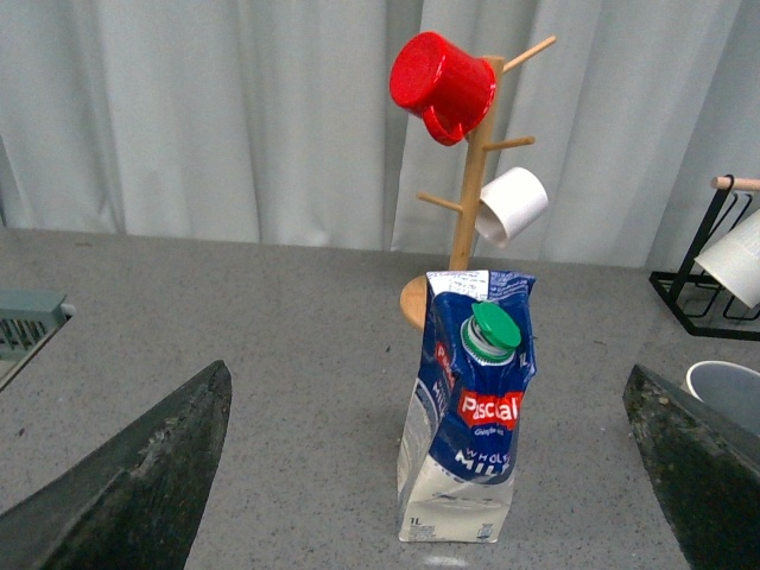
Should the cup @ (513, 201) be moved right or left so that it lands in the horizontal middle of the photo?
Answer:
Left.
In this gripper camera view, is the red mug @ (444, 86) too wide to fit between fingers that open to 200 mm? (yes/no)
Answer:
No.
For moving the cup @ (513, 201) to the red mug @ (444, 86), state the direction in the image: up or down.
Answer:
Up.
